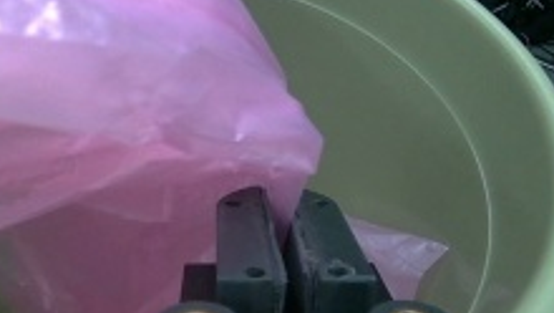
Q1. Find the distance between pixel (348, 193) and the camera.
A1. 0.251 meters.

Q2. is pixel (290, 84) further away than 0.2 meters from cam
A2. Yes.

Q3. Estimate the distance from the camera to pixel (454, 13).
A3. 0.200 meters.

Q4. How far does the camera sit from pixel (482, 92)?
A4. 0.190 meters.

